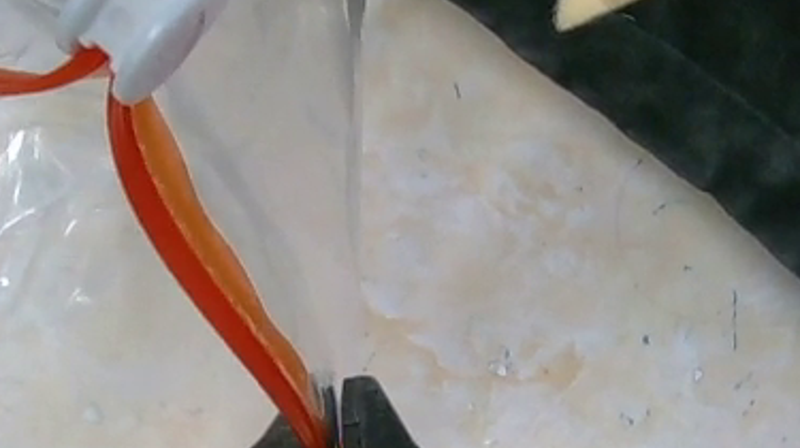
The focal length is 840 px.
What's the depth to the white slider at [144, 7]?
a) 4 inches
b) 2 inches
=> a
I need to center on the white slider at [144, 7]. Shift left or right?
a) left
b) right
=> a
